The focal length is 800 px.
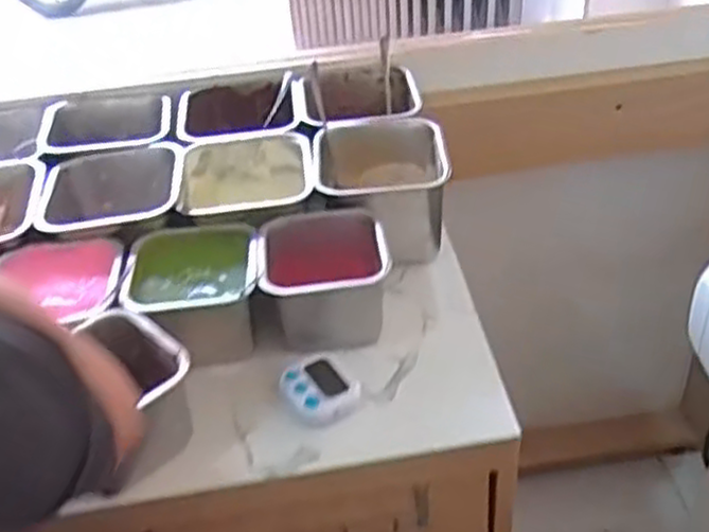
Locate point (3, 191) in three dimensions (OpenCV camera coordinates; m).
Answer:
(-0.398, -0.085, 0.932)

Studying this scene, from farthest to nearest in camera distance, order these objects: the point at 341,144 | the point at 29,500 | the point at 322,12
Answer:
the point at 322,12 > the point at 341,144 > the point at 29,500

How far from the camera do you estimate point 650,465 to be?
1.589 m

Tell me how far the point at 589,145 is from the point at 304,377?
590 millimetres

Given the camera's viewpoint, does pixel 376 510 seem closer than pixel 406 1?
Yes

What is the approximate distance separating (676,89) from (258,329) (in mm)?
658

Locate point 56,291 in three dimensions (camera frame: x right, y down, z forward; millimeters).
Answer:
(-268, 23, 736)

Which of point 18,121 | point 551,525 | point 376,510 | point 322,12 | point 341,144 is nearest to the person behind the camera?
point 376,510

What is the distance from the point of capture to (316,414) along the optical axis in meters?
0.698

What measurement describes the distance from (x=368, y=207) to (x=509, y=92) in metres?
0.324

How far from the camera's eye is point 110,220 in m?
0.793

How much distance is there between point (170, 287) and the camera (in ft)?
2.487

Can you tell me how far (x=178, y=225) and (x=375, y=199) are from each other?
196 millimetres

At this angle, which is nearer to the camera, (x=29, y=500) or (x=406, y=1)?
(x=29, y=500)

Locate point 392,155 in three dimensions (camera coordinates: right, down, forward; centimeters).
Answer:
(4.4, -12.7, 92.0)

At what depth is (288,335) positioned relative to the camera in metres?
0.775

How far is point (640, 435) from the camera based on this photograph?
159.1 centimetres

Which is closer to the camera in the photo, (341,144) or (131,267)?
(131,267)

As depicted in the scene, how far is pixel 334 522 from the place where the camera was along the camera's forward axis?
2.402 ft

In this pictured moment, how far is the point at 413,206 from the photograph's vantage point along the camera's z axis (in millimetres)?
814

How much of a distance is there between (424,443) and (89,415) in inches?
15.84

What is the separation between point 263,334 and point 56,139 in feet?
1.227

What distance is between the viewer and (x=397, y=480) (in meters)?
0.707
